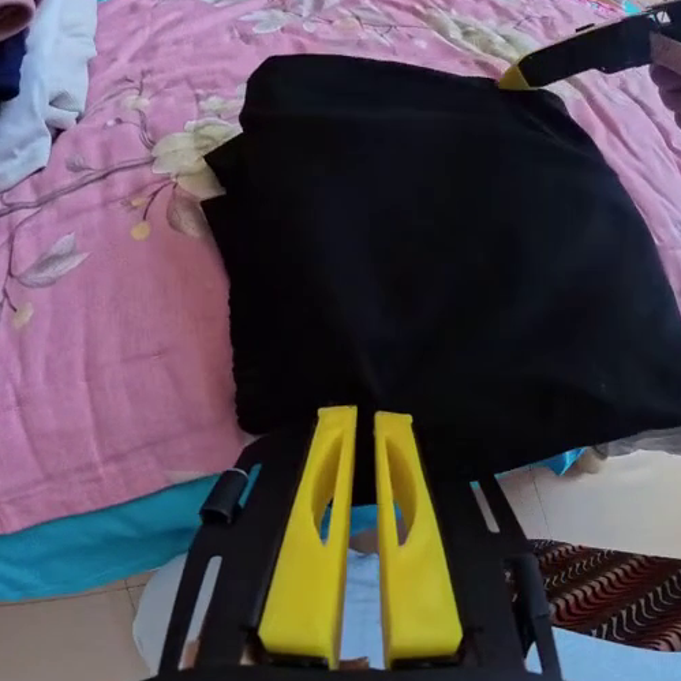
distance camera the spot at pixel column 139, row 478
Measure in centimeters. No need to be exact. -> Looks like 20 cm.
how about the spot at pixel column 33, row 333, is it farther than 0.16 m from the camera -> Yes
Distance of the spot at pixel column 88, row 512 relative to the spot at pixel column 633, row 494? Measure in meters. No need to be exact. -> The distance is about 1.00 m.
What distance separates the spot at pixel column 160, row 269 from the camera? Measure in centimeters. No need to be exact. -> About 23 cm.
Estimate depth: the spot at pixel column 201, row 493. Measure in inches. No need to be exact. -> Looks like 8 in.
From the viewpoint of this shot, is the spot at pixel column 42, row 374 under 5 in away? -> No
